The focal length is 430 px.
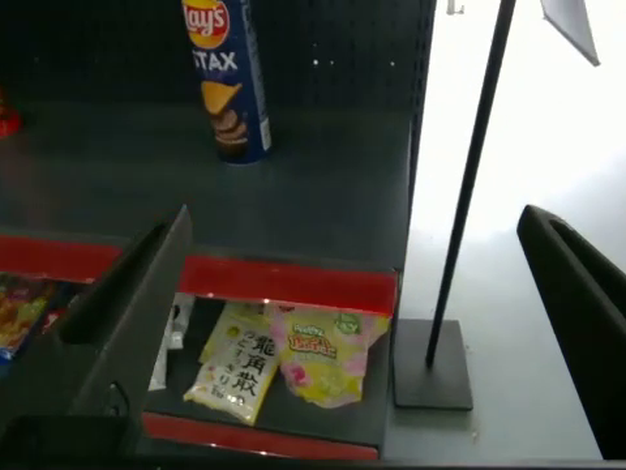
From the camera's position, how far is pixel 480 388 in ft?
4.08

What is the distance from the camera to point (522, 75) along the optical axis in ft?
7.98

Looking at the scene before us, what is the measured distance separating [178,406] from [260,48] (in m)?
0.59

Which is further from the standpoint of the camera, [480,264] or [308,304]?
[480,264]

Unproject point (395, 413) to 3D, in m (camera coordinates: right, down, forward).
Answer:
(0.234, 0.502, 1.195)

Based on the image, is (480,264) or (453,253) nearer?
(453,253)

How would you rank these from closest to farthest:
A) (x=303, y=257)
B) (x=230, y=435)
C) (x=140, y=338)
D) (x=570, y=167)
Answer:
(x=140, y=338) → (x=303, y=257) → (x=230, y=435) → (x=570, y=167)

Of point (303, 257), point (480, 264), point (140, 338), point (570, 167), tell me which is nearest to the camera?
point (140, 338)

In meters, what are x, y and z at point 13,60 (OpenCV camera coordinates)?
(-0.452, -0.264, 0.651)

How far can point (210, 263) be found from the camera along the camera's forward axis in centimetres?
39.5

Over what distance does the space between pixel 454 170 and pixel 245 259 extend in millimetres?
1701

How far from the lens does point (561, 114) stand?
216.0 cm

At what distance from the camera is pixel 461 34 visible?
9.079 feet

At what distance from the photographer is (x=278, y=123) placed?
1.876ft

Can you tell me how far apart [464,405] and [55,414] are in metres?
1.28

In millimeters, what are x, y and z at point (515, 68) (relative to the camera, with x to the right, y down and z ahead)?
(1199, -982, 2493)

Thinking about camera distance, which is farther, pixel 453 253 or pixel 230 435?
pixel 453 253

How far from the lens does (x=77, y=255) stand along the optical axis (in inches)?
16.40

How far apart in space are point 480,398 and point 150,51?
47.02 inches

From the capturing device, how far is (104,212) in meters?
0.45

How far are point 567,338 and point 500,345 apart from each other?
1.38 meters

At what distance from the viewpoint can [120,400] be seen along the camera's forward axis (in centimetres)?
8.2

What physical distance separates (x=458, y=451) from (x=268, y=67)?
1.06 meters
